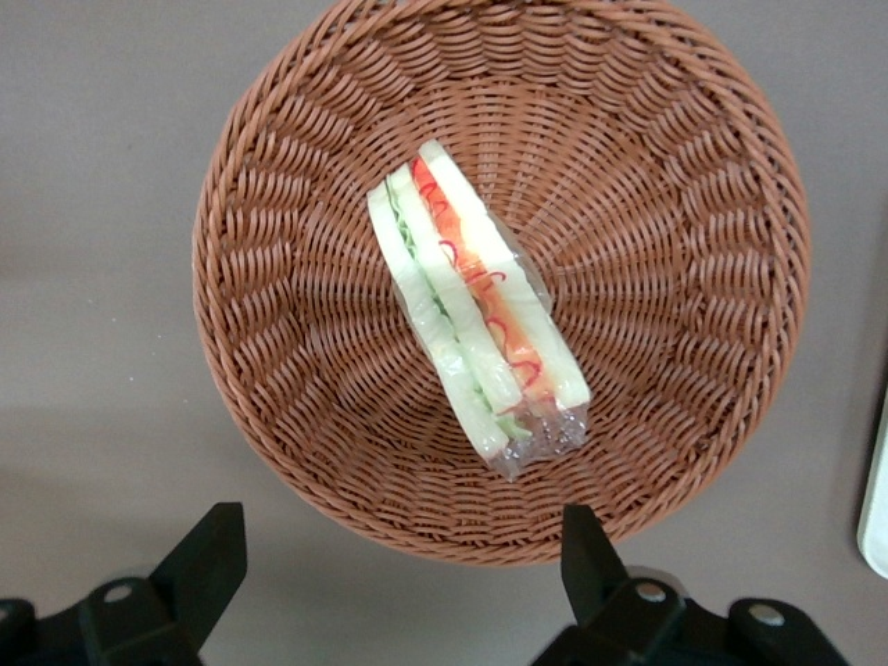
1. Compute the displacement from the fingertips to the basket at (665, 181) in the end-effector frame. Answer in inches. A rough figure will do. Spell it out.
right by five inches; up by four inches; forward by five inches
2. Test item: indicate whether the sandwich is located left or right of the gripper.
right
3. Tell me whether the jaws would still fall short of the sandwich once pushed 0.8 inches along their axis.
yes
